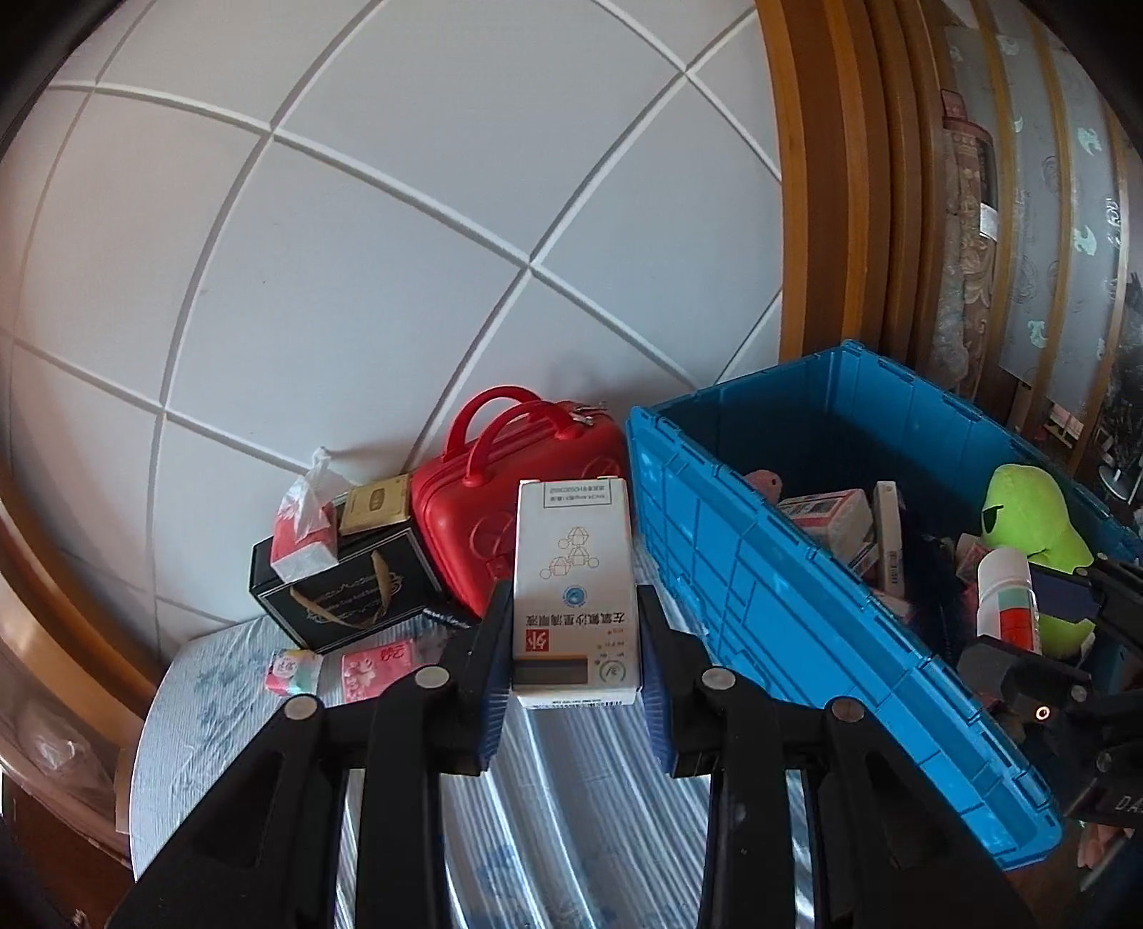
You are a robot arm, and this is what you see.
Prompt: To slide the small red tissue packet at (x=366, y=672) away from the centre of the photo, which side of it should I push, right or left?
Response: Right.

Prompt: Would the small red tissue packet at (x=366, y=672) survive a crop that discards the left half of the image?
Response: No.

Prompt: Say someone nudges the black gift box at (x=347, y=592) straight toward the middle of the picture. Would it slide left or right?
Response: Right.

